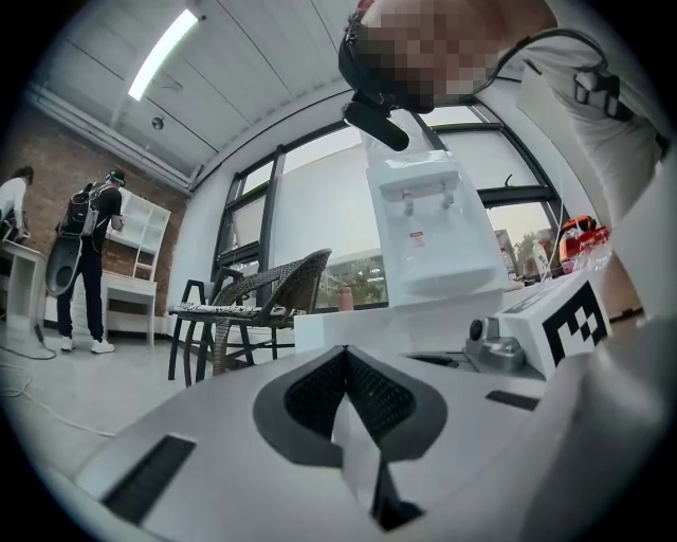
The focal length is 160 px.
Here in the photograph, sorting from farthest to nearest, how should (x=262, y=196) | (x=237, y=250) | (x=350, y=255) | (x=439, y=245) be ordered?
(x=262, y=196), (x=237, y=250), (x=350, y=255), (x=439, y=245)

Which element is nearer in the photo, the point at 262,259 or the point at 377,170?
the point at 377,170

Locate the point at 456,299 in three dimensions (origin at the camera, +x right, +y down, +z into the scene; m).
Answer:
(0.262, 0.066, 0.315)

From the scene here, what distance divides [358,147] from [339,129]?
54.9 cm

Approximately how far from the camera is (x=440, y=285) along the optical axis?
311 mm

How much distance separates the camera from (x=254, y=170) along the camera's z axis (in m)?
2.044

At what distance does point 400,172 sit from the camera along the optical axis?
416mm

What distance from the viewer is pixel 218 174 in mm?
1826

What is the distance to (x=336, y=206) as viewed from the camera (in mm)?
1295

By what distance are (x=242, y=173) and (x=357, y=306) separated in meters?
2.670

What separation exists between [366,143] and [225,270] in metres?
0.874

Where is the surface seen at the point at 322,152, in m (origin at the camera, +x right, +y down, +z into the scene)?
(-0.219, -1.337, 1.568)

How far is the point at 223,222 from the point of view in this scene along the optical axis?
6.025 ft

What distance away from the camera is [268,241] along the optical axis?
1.419 meters

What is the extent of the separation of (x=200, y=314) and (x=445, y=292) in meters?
0.541

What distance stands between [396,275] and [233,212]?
244.7 centimetres

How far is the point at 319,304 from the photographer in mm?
1164

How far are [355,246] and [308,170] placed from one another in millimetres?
1086

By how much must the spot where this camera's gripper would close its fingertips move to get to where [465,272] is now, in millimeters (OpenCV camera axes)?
(255, -49, 177)

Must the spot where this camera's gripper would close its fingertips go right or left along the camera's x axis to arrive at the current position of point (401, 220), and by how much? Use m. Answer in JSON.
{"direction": "right", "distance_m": 0.161}

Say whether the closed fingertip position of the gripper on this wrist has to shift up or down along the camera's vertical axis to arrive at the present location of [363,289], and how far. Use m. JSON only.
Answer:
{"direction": "down", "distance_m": 0.078}

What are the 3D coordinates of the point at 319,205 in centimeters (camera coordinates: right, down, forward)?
(-19.1, -57.9, 136.5)

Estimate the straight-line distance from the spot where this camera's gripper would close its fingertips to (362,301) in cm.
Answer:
97.3

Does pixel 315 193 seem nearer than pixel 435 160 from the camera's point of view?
No

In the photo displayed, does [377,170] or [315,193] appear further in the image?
[315,193]

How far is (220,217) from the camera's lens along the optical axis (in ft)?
6.001

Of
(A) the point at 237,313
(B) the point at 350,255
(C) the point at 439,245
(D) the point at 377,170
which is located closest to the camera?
(A) the point at 237,313
